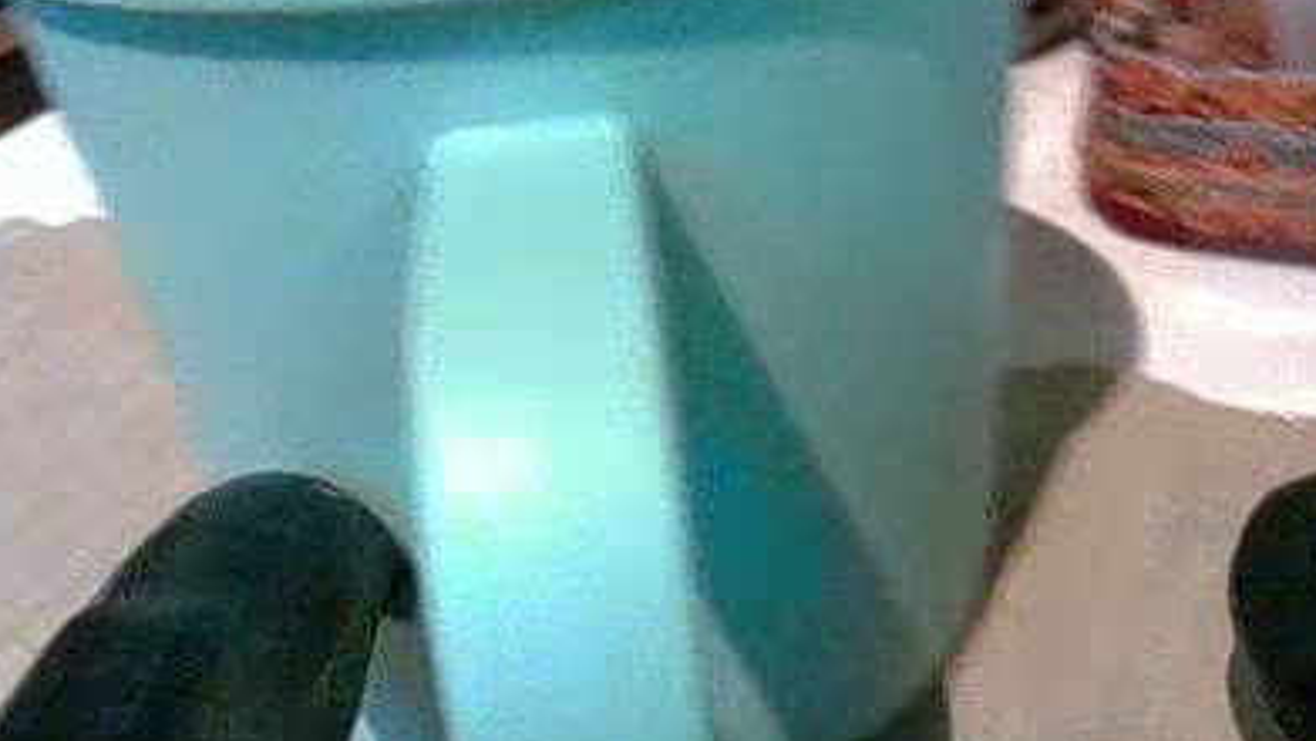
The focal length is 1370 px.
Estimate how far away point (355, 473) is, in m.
0.099
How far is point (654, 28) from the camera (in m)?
0.078
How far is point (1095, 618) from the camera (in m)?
0.130
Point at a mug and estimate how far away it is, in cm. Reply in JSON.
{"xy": [546, 203], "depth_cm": 7.4}
